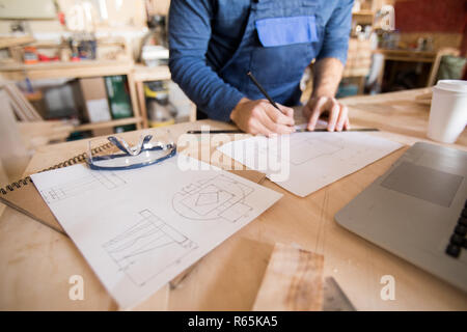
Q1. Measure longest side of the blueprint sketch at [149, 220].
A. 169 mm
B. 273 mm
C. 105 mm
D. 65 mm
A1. B.

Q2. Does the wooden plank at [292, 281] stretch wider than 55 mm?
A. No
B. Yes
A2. B.

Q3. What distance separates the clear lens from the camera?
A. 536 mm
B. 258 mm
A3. A.

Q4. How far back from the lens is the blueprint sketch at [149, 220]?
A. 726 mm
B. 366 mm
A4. B.

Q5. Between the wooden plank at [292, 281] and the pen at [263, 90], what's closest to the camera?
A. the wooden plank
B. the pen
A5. A.

